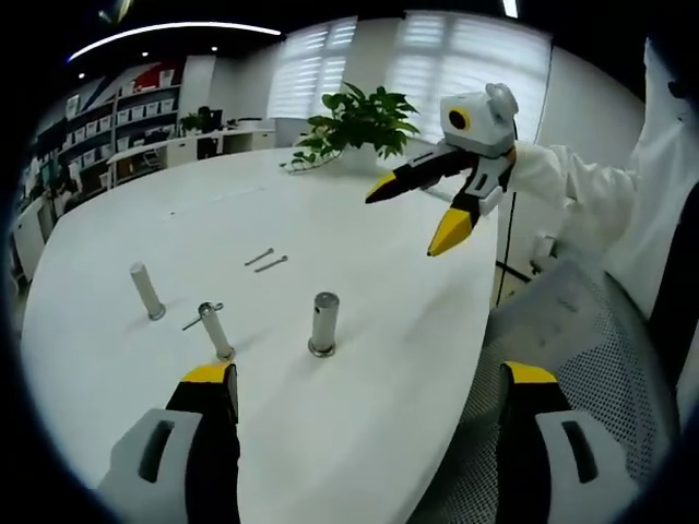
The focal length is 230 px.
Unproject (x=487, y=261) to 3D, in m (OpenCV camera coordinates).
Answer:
(0.258, -0.011, 0.436)

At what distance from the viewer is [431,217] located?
22.65 inches

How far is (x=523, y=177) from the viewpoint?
21.3cm

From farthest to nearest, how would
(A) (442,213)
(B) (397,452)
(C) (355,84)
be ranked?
(C) (355,84) → (A) (442,213) → (B) (397,452)

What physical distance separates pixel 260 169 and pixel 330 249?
55.4cm

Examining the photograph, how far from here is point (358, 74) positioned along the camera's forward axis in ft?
7.047

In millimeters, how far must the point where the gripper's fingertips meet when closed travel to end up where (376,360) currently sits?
100

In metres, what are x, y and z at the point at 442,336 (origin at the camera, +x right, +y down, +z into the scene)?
(0.091, 0.082, 0.250)

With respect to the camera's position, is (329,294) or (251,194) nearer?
(329,294)

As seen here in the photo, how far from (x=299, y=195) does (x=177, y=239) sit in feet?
1.018

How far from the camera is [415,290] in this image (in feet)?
1.021

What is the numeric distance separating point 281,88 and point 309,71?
2.277ft

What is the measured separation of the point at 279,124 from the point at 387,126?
1.089m

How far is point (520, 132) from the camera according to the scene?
156.8 centimetres

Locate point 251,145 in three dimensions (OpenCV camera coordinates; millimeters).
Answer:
(-1480, -1590, 2477)

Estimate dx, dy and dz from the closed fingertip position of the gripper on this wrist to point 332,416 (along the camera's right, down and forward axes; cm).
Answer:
(-2.9, 6.2, 4.1)

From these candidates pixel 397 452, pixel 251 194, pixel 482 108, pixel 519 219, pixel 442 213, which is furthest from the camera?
pixel 519 219

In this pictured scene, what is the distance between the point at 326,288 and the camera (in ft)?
0.924

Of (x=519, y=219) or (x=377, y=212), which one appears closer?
(x=377, y=212)

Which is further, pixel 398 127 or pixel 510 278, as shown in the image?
pixel 510 278

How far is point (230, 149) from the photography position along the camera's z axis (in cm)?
276.7

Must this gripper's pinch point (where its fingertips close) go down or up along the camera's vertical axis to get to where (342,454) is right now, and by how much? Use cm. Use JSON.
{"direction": "down", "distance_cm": 8.2}

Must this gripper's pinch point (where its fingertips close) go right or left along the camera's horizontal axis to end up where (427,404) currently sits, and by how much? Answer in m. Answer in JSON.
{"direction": "right", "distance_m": 0.054}

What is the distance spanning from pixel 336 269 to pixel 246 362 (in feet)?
0.587

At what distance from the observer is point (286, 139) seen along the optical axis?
142.4cm

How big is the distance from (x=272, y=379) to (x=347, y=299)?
0.132 meters

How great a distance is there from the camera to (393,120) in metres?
0.672
